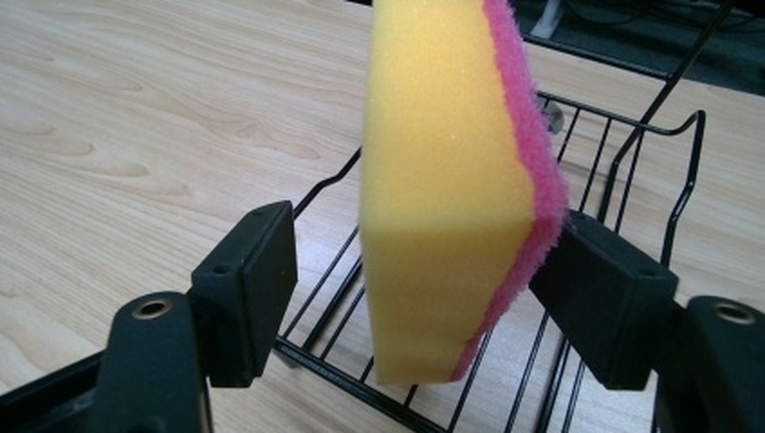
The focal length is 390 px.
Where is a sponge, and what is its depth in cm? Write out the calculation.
Position in the image: (446, 208)
Edges: (361, 193), (567, 193)
Apparent span = 567 - 361 = 206 px
Physical span ≈ 2.9 cm
Distance = focal length · physical span / apparent span = 390 · 2.9 / 206 = 5.5 cm
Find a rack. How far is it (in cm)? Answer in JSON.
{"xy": [623, 154], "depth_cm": 23.2}
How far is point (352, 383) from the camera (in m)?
0.135
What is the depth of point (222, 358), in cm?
7.4
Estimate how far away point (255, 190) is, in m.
0.240
